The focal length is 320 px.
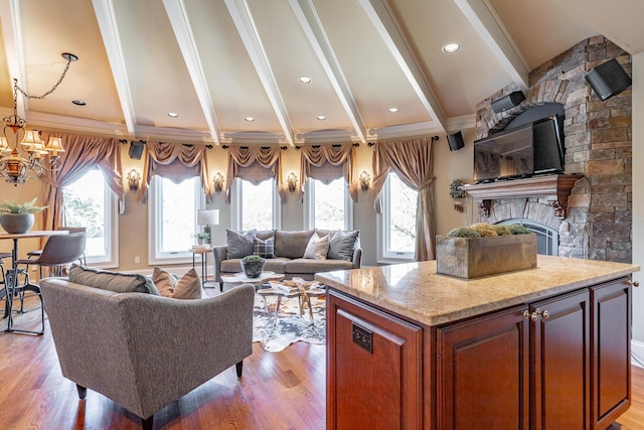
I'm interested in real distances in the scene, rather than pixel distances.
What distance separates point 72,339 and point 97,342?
11.1 inches

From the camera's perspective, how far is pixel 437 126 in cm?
531

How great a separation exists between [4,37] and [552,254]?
6629 millimetres

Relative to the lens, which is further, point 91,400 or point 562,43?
point 562,43

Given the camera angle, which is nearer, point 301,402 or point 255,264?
point 301,402

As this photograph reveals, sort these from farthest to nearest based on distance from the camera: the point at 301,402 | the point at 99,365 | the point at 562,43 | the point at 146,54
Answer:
the point at 146,54 → the point at 562,43 → the point at 301,402 → the point at 99,365

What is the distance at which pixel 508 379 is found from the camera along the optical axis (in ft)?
3.93

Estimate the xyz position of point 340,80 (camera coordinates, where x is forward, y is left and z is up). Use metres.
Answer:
(4.78, -0.28, 2.01)

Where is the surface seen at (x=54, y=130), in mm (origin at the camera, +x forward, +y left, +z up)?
(5031, 4187, 1325)

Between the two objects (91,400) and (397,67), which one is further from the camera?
(397,67)

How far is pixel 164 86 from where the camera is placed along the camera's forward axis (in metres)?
4.87

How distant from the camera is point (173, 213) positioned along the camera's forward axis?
595 cm

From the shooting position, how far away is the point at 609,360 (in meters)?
1.64

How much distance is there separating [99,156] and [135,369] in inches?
189

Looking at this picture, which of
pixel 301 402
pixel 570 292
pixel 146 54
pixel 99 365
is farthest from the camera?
pixel 146 54

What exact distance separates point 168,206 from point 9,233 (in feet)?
8.89

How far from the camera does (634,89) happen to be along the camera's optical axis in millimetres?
2695

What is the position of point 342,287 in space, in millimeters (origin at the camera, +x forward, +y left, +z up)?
(1371, -88, -309)

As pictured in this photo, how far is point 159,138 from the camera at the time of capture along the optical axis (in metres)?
5.75

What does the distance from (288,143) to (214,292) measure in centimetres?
305

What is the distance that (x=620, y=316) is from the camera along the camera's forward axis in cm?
171

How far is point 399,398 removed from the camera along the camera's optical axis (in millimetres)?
1098

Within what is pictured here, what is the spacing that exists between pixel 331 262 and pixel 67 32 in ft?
14.4
